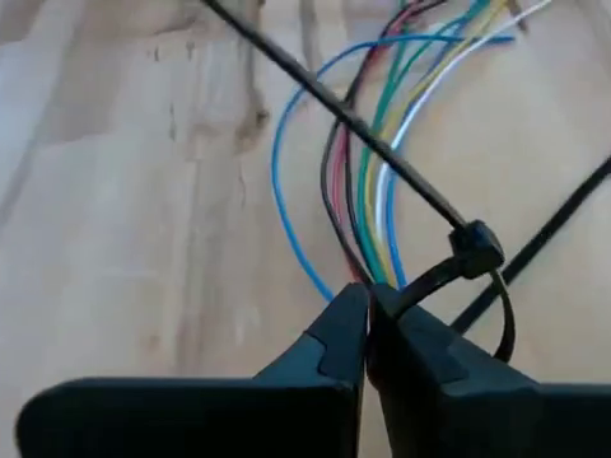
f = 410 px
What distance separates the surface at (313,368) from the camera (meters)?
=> About 0.062 meters.
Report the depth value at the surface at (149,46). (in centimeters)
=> About 26.7 centimeters.
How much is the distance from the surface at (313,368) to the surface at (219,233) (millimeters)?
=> About 128 millimeters.
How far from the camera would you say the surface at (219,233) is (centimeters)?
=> About 18.3 centimeters.
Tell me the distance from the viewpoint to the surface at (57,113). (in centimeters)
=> About 25.0 centimeters.
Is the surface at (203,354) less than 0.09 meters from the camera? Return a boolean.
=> False
